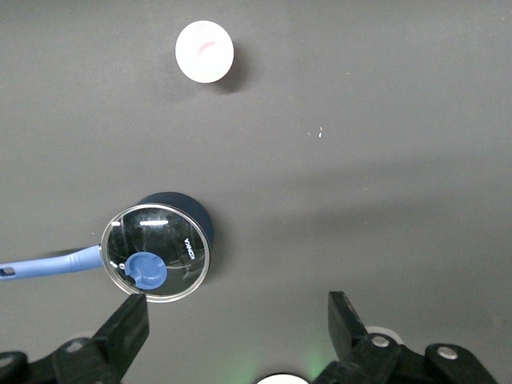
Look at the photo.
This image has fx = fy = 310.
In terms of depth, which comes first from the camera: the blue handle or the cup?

The cup.

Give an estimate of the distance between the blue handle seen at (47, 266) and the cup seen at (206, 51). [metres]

About 0.427 m.

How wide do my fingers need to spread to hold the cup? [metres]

About 0.077 m.

